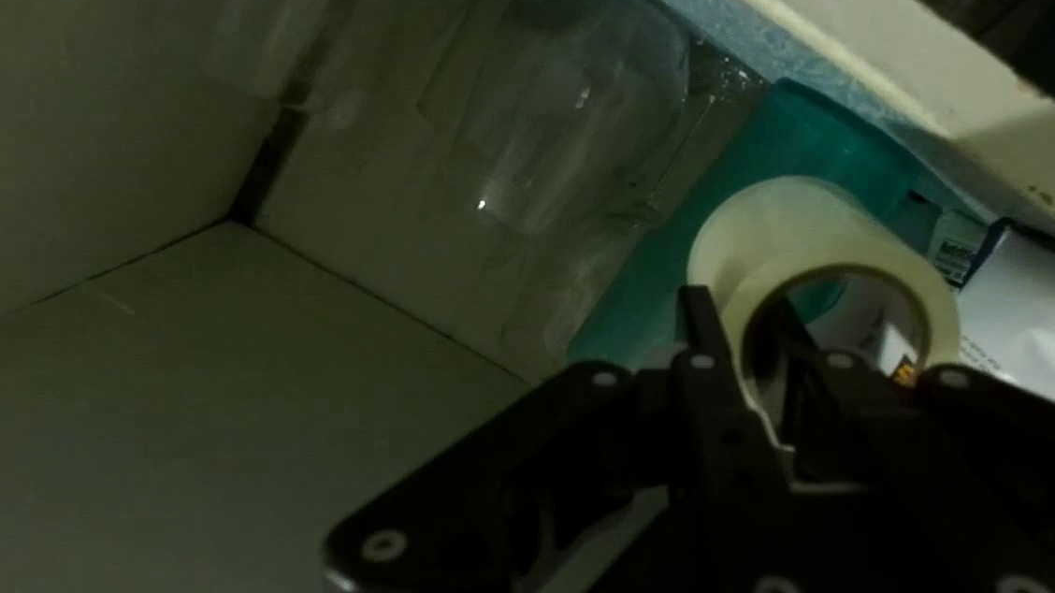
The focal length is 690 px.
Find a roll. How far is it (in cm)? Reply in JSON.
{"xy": [787, 236], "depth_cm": 15.7}
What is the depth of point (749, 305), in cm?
15.3
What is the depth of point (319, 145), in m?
0.466
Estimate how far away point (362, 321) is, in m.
0.460
